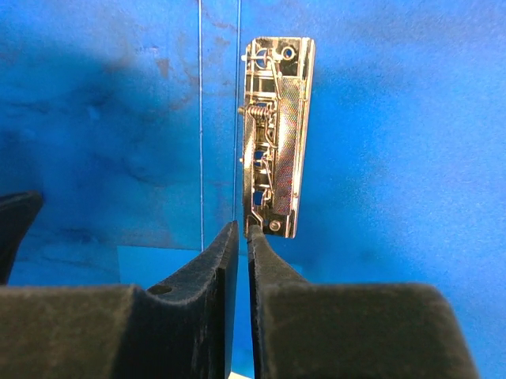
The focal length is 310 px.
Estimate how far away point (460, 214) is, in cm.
17.0
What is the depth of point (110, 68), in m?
0.153
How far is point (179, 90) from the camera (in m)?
0.155
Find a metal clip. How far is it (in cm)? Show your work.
Pixel: (278, 78)
Endpoints: (267, 233), (279, 37)
Size in the image = sqrt((279 - 267)**2 + (233 - 37)**2) = 196 px
Actual size ~ 10.1 cm
Depth = focal length * actual size / size in the image = 310 * 10.1 / 196 = 16.0 cm
